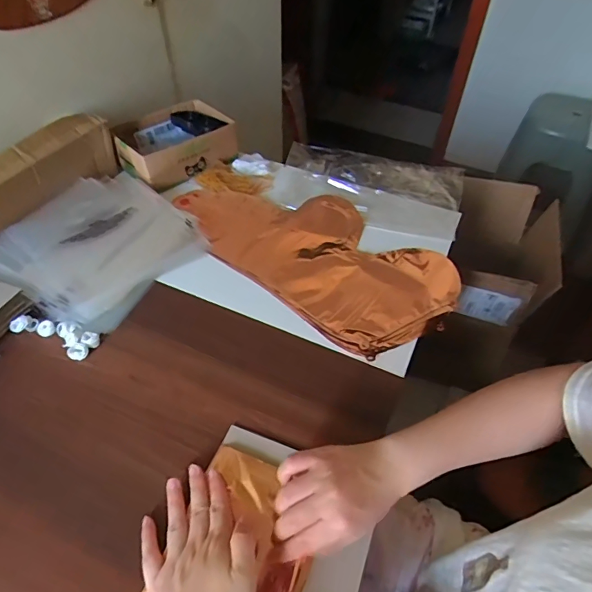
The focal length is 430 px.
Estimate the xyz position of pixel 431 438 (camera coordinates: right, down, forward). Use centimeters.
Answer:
(12.9, 13.5, 40.8)

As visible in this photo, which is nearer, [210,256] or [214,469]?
[214,469]

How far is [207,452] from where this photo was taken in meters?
0.44

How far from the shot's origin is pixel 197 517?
379 millimetres

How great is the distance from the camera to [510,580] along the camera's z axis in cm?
27.8

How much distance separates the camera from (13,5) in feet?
1.80

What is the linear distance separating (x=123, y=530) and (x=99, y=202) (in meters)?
0.48

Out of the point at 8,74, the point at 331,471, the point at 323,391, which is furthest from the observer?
the point at 8,74

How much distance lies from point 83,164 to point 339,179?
1.365 ft

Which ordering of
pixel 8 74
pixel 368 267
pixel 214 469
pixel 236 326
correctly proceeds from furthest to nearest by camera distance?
pixel 8 74 → pixel 368 267 → pixel 236 326 → pixel 214 469

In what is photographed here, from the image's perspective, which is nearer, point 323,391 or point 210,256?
point 323,391

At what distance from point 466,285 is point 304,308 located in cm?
35.8

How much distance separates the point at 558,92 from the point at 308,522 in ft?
8.47

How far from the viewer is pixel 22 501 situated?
1.336ft

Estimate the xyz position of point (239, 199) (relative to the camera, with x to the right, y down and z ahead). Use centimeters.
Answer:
(-9.4, -16.0, 70.6)

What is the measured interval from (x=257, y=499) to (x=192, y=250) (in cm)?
36.0

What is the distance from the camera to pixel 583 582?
237mm

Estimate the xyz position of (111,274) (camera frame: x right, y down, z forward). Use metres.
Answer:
(-0.245, -0.028, 0.570)

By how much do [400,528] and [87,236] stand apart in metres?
0.57

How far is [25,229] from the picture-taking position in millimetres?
614

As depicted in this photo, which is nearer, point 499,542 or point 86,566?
point 499,542

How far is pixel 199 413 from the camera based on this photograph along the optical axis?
468 millimetres

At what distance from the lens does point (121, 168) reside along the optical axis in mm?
763
